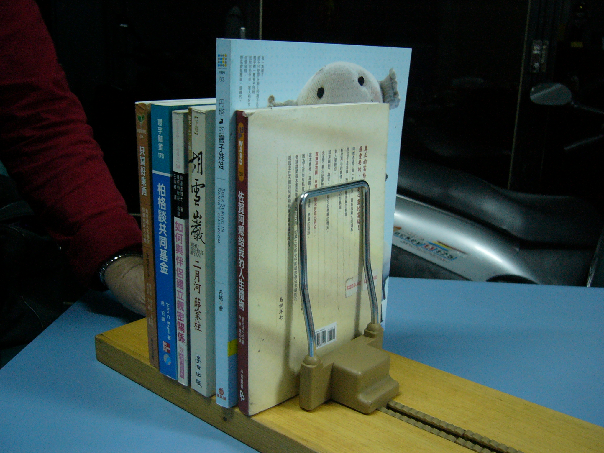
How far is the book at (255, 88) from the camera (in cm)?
47.2
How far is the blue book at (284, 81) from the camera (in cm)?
47.2
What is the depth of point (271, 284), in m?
0.451
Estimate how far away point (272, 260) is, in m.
0.451
